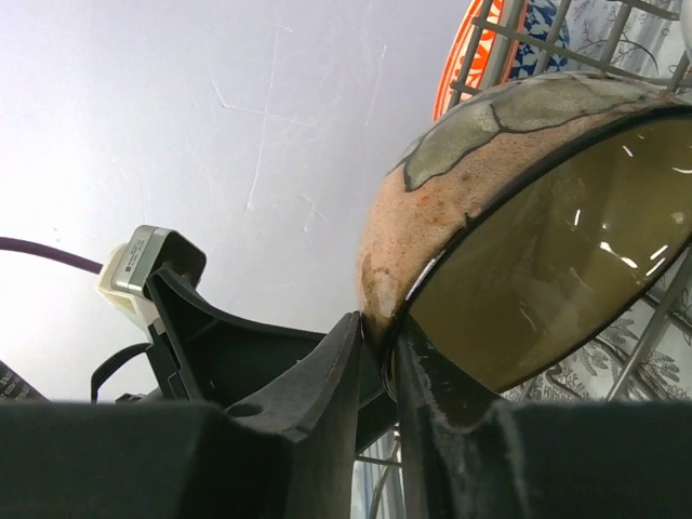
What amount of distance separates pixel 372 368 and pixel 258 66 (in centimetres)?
36.9

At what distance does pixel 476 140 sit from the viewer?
0.375 ft

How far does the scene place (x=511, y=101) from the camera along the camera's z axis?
117mm

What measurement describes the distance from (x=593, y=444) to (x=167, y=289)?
0.210m

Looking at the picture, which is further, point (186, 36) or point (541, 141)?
point (186, 36)

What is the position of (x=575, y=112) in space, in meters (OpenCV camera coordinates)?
(0.054, -0.034, 0.106)

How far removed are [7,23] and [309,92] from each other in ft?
0.917

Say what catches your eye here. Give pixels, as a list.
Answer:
- pink speckled bowl (522, 195)

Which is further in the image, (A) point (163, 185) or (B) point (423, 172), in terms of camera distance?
(A) point (163, 185)

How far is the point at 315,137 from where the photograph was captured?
48.6 cm

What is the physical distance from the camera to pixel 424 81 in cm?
46.3

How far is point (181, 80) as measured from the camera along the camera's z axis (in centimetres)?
46.7

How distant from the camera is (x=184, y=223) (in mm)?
522

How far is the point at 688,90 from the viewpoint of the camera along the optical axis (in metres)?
0.193

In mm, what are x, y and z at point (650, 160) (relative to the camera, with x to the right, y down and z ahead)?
(100, -33, 147)

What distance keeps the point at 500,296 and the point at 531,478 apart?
170 mm

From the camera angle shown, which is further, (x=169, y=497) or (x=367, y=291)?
(x=367, y=291)

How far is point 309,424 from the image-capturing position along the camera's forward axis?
0.204ft
